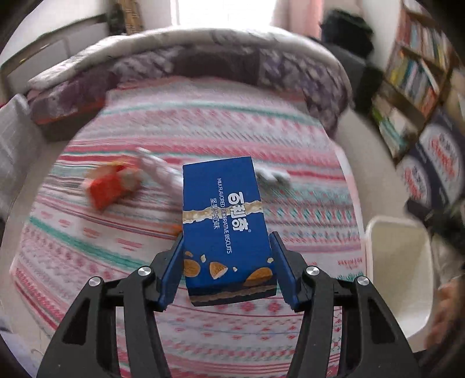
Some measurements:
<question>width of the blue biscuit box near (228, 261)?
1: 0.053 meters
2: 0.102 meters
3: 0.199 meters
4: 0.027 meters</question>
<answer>1</answer>
